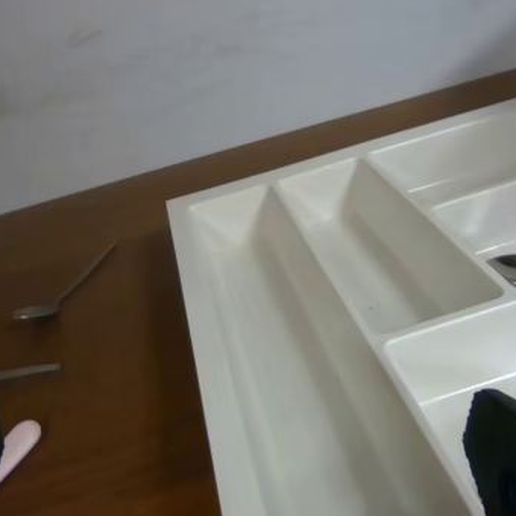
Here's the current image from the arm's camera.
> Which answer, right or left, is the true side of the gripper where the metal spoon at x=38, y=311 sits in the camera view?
left
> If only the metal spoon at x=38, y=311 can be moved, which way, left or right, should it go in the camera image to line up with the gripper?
right
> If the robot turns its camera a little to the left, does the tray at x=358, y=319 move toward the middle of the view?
no
